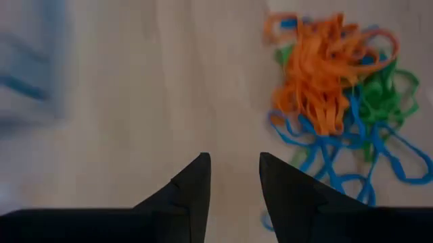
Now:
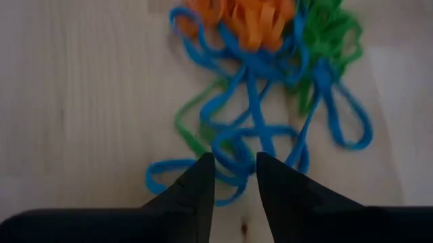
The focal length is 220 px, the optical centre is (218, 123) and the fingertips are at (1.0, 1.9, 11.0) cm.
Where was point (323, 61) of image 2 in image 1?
[379, 125]
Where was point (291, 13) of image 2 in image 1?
[347, 105]
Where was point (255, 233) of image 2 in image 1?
out of view
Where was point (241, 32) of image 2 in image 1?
[314, 123]
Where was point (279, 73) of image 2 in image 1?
[344, 144]
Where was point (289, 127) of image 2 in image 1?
[357, 174]
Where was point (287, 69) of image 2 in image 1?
[349, 139]
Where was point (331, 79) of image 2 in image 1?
[389, 133]
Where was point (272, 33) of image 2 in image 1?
[335, 122]
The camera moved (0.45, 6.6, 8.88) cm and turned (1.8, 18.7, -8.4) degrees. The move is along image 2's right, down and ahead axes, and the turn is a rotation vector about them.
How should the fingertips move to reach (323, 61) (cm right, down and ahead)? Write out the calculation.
Match in image 1: (379, 125)
Lens distortion: small
With the camera's turn undone = (379, 125) rotated by (-1.8, -18.7, 8.4) degrees = (286, 146)
Parallax in y = 146 − 61 = 85 px
Pixels from centre = 146 − 123 = 23 px
Depth = (focal length × move down − pixels from centre × move ahead) / parallax = (220 × 6.6 − 23 × 8.88) / 85 = (1452 − 204.24) / 85 = 1247.76 / 85 = 14.7 cm
Right of the camera = (x − centre x) × depth / focal length = (323 − 218) × 14.7 / 220 = 7.0 cm
Down from the camera = (y − centre y) × depth / focal length = (61 − 123) × 14.7 / 220 = -4.1 cm
From the fingertips = (right, down, depth) − fingertips = (7.0, -4.1, 14.7) − (1.0, 1.9, 11.0) = (6.0, -6.0, 3.7) cm
Would the fingertips close on that exact spot? no
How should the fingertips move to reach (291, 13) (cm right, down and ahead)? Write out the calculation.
Match in image 1: (347, 105)
Lens distortion: small
With the camera's turn undone = (347, 105) rotated by (-1.8, -18.7, 8.4) degrees = (264, 126)
Parallax in y = 126 − 13 = 113 px
Pixels from centre = 126 − 123 = 3 px
Depth = (focal length × move down − pixels from centre × move ahead) / parallax = (220 × 6.6 − 3 × 8.88) / 113 = (1452 − 26.64) / 113 = 1425.36 / 113 = 12.6 cm
Right of the camera ≈ 4.3 cm
Down from the camera ≈ -6.4 cm
From the fingertips = (right, down, depth) − fingertips = (4.3, -6.4, 12.6) − (1.0, 1.9, 11.0) = (3.3, -8.3, 1.6) cm
Would the fingertips close on that exact spot? no
